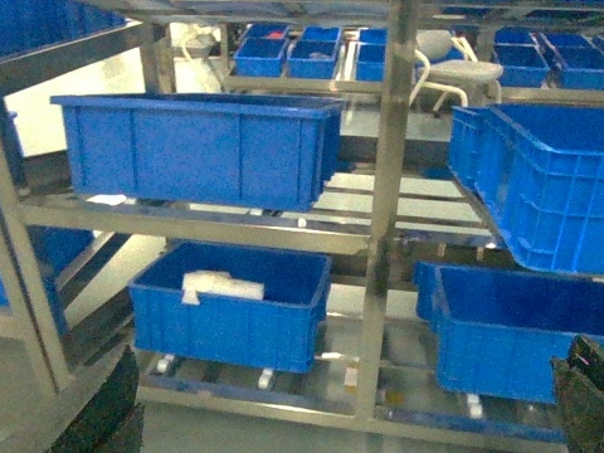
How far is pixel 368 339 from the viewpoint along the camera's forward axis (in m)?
0.904

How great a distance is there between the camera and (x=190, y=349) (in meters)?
1.145

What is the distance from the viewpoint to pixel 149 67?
1472 mm

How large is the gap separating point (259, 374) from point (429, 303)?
47.5 cm

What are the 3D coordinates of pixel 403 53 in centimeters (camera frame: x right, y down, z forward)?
(13.4, -23.0, 68.2)

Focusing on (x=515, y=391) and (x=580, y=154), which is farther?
(x=515, y=391)

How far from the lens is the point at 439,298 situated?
44.72 inches

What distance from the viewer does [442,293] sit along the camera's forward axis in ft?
3.776

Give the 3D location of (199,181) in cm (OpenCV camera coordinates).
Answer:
(-17.7, -7.7, 88.2)

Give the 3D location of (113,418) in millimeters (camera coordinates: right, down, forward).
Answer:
(-32, 32, 84)

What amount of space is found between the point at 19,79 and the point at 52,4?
267mm

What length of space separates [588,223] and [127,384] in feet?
2.172

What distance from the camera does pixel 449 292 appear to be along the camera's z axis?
132.3 cm

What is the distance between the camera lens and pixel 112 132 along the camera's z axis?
34.72 inches

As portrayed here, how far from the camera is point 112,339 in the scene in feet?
4.192

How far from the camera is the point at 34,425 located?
0.076m

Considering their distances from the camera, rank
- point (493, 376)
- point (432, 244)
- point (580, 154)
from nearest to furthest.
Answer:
point (580, 154)
point (432, 244)
point (493, 376)

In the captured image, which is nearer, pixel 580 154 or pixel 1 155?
pixel 580 154

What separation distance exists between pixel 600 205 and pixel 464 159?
0.511 meters

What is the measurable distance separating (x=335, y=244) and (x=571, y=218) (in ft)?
1.140

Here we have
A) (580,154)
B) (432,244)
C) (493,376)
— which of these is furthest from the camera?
(493,376)

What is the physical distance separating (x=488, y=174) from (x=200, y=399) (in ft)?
2.401

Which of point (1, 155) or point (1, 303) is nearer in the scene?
point (1, 155)
